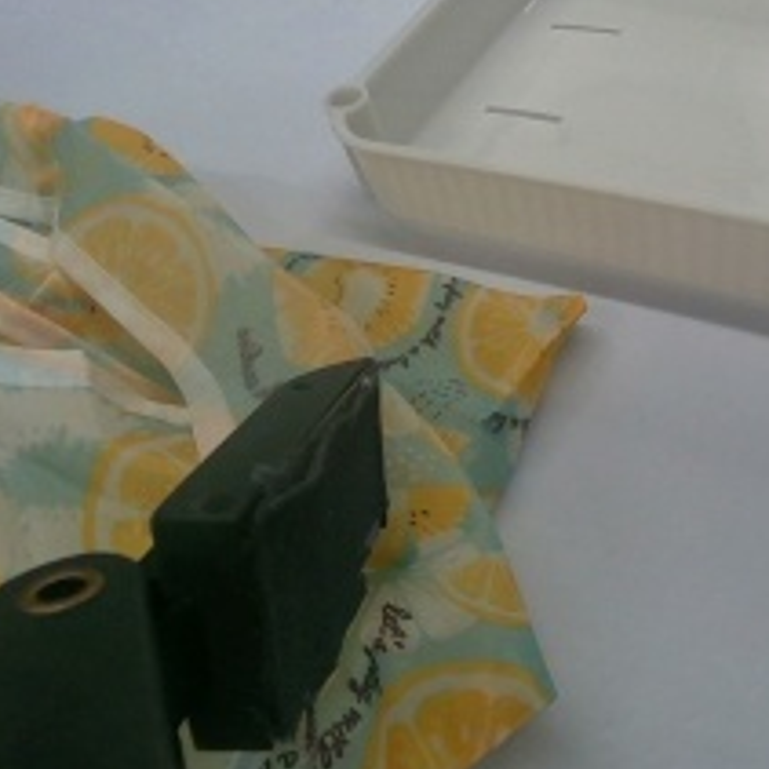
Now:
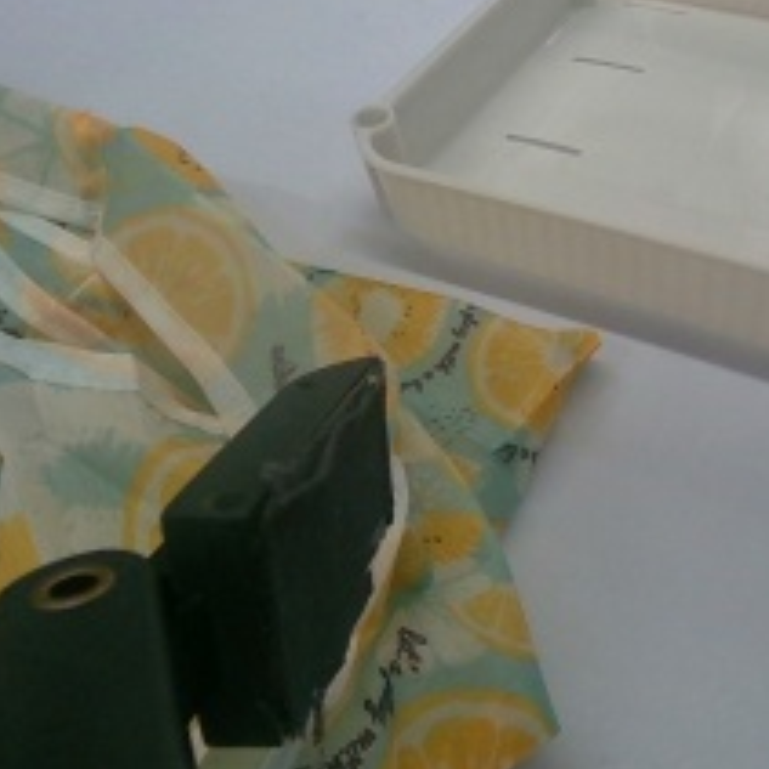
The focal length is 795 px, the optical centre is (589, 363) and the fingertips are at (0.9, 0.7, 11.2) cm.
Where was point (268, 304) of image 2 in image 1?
[230, 286]
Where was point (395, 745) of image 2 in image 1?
[383, 722]
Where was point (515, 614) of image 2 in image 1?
[506, 582]
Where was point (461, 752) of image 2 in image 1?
[453, 724]
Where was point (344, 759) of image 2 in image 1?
[329, 741]
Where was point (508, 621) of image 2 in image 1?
[498, 590]
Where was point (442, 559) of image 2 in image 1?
[429, 531]
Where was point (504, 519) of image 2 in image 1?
[494, 489]
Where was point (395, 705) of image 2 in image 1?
[381, 682]
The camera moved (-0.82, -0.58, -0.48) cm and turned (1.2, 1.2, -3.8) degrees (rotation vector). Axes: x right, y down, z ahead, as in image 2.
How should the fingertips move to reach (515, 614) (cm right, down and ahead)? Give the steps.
Match in image 1: (506, 582)
Lens distortion: small
Corrected for the turn = (506, 582) rotated by (-1.2, -1.2, 3.8) degrees = (474, 594)
Shift in x = 474 − 515 = -41 px
Pixels from centre = 474 − 589 = -115 px
Depth = (focal length × move right − pixels from centre × move ahead) ÷ shift = (795 × (-0.82) − (-115) × (-0.48)) ÷ (-41) = (-651.9 − 55.2) ÷ (-41) = -707.1 ÷ (-41) = 17.2 cm
Right of the camera = (x − centre x) × depth ÷ focal length = (515 − 589) × 17.2 ÷ 795 = -1.6 cm
Down from the camera = (y − centre y) × depth ÷ focal length = (614 − 363) × 17.2 ÷ 795 = 5.4 cm
From the fingertips = (right, down, depth) − fingertips = (-1.6, 5.4, 17.2) − (0.9, 0.7, 11.2) = (-2.5, 4.7, 6.0) cm
Would the fingertips close on that exact spot? no
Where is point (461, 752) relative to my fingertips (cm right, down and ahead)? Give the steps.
Match in image 1: (453, 724)
Lens distortion: small
Corrected for the turn = (453, 724) rotated by (-1.2, -1.2, 3.8) degrees = (410, 735)
Shift in x = 410 − 461 = -51 px
Pixels from centre = 410 − 589 = -179 px
Depth = (focal length × move right − pixels from centre × move ahead) ÷ shift = (795 × (-0.82) − (-179) × (-0.48)) ÷ (-51) = (-651.9 − 85.92) ÷ (-51) = -737.82 ÷ (-51) = 14.5 cm
Right of the camera = (x − centre x) × depth ÷ focal length = (461 − 589) × 14.5 ÷ 795 = -2.3 cm
Down from the camera = (y − centre y) × depth ÷ focal length = (752 − 363) × 14.5 ÷ 795 = 7.1 cm
From the fingertips = (right, down, depth) − fingertips = (-2.3, 7.1, 14.5) − (0.9, 0.7, 11.2) = (-3.2, 6.4, 3.3) cm
Would the fingertips close on that exact spot? no
